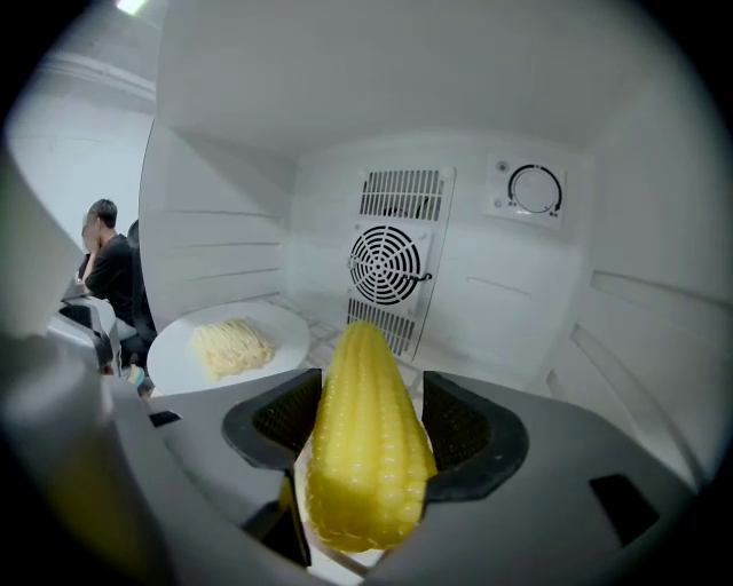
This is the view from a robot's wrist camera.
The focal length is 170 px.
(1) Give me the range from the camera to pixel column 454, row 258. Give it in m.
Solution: 0.133 meters.
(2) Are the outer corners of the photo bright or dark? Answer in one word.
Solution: Dark
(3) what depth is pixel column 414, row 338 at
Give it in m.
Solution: 0.165 meters.
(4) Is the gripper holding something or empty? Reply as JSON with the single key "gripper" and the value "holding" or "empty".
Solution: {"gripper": "holding"}
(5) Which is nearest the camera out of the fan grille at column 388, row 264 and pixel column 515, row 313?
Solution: Pixel column 515, row 313.
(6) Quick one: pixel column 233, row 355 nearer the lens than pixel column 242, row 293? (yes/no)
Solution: Yes.
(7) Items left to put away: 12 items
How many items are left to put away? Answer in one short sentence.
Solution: There are 12 items left to put away.
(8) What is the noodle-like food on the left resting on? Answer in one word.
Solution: Plate
